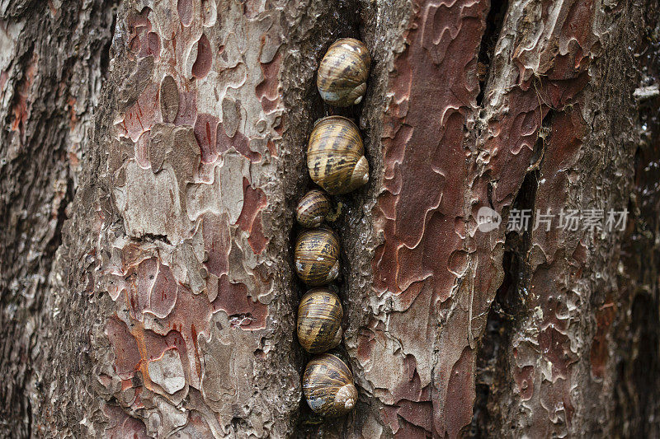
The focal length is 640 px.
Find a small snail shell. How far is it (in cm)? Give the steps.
Position in the image: (337, 156)
Edge pixels: (328, 116), (345, 193)
Span in pixels = √((345 - 328)² + (193 - 116)²) = 79 px
Real span ≈ 3.3 cm
Distance = focal length · real span / span in pixels = 640 · 3.3 / 79 = 26.7 cm
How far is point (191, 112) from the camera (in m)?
0.273
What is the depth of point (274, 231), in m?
0.270
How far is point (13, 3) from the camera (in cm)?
31.8
